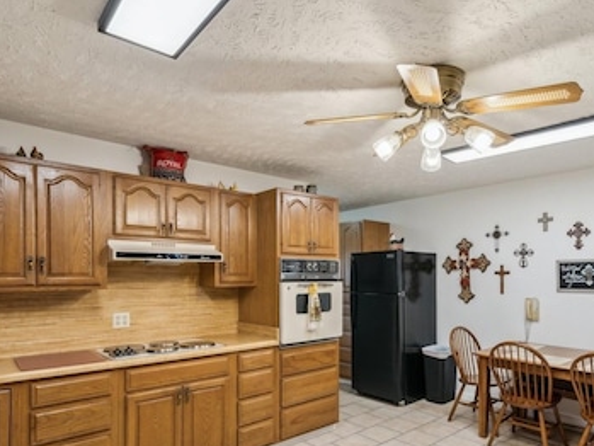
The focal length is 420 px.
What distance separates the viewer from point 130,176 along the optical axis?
3032 mm

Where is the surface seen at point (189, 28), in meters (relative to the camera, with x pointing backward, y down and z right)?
(-1.72, -0.71, -0.39)

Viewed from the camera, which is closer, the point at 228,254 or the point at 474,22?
the point at 474,22

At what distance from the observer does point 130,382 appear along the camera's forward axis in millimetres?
2563

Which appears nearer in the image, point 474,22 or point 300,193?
point 474,22

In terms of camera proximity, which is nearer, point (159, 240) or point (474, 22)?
point (474, 22)

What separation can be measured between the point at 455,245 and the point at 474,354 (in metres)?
1.36

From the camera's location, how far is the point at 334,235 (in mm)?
3851

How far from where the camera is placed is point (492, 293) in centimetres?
419

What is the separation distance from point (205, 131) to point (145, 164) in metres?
0.69

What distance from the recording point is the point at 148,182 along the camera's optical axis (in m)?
3.11

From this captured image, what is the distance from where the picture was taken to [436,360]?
4250 mm

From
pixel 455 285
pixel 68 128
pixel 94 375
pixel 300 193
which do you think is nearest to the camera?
pixel 94 375

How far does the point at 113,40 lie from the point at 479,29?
4.78 feet

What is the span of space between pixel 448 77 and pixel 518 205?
2695 millimetres

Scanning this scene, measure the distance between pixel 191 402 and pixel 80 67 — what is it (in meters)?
2.04

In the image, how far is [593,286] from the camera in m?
3.48

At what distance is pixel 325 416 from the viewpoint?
353 centimetres

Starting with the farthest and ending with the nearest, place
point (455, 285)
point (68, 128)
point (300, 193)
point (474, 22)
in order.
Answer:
point (455, 285)
point (300, 193)
point (68, 128)
point (474, 22)

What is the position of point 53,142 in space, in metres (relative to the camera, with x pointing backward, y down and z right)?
(-3.03, -0.50, -1.58)

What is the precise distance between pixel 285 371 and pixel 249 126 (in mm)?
1886

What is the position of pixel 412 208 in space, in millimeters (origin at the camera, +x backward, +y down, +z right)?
(-5146, -147, 1454)

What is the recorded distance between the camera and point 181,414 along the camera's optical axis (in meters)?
2.73
